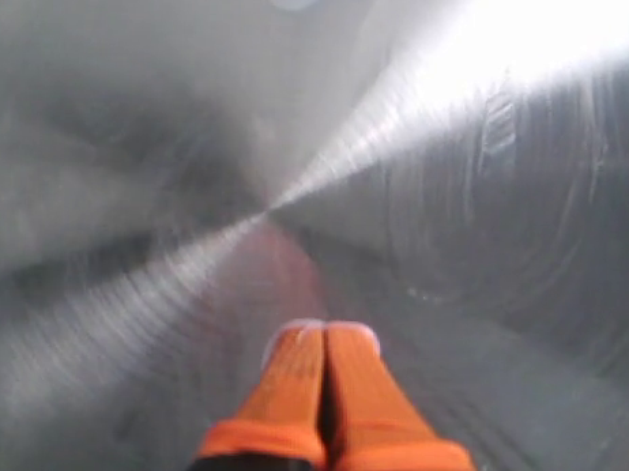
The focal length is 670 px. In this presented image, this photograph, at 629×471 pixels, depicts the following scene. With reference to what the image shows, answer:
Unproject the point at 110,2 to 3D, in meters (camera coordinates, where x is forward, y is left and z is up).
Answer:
(0.133, 0.041, 0.047)

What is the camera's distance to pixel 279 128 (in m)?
0.145

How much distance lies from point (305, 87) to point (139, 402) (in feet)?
0.255

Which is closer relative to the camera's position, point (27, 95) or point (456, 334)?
point (27, 95)

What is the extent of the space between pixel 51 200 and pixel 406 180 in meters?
0.076

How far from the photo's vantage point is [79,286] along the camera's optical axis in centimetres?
14.2

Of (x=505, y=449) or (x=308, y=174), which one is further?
(x=505, y=449)

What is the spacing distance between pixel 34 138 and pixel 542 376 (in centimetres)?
12.9

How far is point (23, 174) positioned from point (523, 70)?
0.111m

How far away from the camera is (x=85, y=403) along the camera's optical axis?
0.483 ft

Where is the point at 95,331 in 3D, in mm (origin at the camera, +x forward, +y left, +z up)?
(145, 46, -20)

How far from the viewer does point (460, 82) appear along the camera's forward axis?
150 millimetres

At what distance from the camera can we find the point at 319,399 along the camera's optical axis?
0.096 metres

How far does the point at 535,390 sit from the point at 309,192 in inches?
2.99

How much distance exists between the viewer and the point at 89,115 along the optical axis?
13.6 centimetres

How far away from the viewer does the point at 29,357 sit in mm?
143

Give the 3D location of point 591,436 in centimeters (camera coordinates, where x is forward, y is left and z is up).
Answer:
(17.2, -7.0, -5.0)

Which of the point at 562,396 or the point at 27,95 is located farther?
the point at 562,396

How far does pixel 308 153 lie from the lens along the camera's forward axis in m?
0.147

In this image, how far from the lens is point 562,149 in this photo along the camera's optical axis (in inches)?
6.22

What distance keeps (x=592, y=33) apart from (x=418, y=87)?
44 millimetres
